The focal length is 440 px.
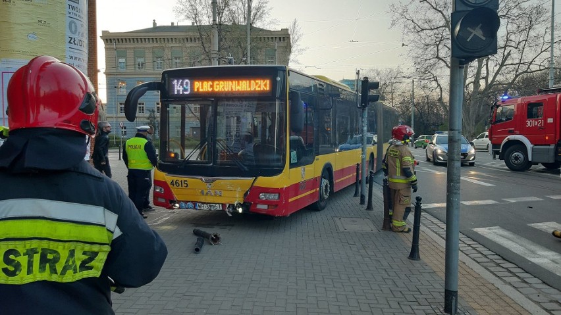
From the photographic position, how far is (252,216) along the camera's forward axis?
9555mm

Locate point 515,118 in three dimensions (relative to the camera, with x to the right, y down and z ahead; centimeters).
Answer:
(1079, -179, 2031)

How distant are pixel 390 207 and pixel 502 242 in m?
1.98

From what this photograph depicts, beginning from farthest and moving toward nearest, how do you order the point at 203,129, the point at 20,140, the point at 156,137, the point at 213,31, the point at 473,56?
the point at 156,137, the point at 213,31, the point at 203,129, the point at 473,56, the point at 20,140

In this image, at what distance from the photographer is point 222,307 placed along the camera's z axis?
179 inches

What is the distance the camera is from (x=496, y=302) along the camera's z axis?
4887 mm

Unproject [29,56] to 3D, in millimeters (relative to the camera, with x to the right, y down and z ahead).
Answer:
(-3072, -1240, 5402)

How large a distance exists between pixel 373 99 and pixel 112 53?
6202cm

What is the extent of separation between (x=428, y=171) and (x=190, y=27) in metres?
49.4

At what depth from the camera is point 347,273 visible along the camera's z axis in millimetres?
5742

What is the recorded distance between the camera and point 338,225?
28.8ft

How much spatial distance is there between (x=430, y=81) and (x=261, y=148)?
130 ft

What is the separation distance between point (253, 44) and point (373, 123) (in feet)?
78.1

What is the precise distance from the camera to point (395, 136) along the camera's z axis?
826 cm

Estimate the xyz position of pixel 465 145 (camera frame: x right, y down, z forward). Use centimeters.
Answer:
(996, -64, 2383)

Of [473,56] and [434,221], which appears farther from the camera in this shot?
[434,221]

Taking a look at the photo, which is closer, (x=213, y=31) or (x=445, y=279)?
(x=445, y=279)

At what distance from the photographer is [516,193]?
43.4ft

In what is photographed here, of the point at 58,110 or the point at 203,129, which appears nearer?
the point at 58,110

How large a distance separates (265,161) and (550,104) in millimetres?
16227

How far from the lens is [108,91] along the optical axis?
215 ft

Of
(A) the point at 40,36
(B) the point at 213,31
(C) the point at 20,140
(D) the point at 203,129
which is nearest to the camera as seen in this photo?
(C) the point at 20,140

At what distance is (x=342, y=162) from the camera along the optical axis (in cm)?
1191
